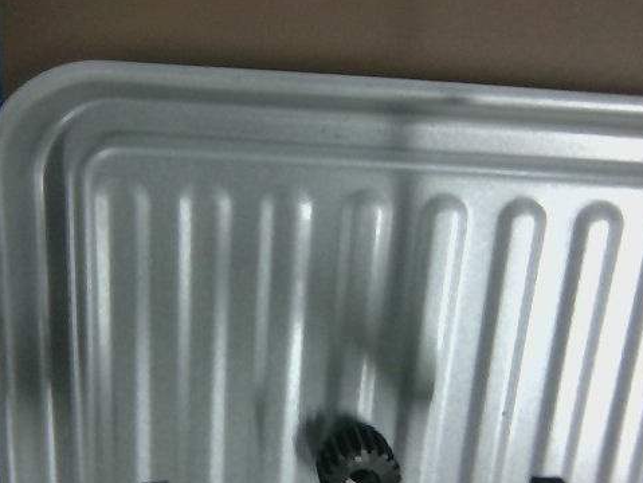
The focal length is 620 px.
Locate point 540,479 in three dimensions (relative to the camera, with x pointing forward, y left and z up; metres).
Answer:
(0.141, -0.050, -0.054)

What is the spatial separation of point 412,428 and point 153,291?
8.4cm

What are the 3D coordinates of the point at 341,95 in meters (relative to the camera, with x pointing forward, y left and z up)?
(0.155, -0.005, 0.035)

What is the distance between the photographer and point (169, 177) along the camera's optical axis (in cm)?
15.8

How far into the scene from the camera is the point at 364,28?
15.7cm

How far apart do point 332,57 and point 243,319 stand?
0.236ft

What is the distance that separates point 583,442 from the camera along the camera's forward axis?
185mm

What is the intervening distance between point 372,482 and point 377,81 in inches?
4.25

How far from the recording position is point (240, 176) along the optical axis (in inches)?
6.26

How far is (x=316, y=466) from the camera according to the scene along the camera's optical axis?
7.10 inches

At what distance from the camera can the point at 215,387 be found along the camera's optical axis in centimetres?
17.2

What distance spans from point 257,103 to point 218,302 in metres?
0.053

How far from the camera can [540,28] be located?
0.161 metres

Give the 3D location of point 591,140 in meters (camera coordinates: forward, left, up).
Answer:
(0.164, -0.069, 0.026)

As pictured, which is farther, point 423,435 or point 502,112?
point 423,435

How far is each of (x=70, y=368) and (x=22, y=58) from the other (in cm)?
8.1

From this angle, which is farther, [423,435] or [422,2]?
[423,435]

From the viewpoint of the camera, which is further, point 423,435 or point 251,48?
point 423,435

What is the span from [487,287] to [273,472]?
0.081m

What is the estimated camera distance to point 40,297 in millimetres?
161

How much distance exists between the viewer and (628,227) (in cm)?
17.1
